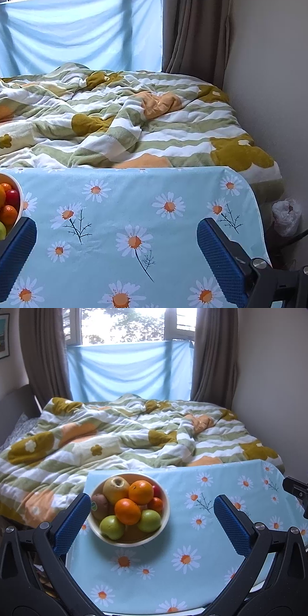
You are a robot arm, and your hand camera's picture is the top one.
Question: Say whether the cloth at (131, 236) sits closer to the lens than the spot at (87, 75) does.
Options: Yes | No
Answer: Yes

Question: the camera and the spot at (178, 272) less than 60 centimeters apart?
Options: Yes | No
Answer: Yes

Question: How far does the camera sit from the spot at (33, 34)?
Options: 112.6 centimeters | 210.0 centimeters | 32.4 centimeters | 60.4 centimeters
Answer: 112.6 centimeters

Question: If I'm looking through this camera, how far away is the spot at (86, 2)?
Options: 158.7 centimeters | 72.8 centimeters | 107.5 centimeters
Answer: 107.5 centimeters

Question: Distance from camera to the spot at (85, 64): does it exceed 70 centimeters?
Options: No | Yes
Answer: Yes

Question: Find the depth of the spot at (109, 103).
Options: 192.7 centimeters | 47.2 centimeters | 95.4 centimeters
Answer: 95.4 centimeters

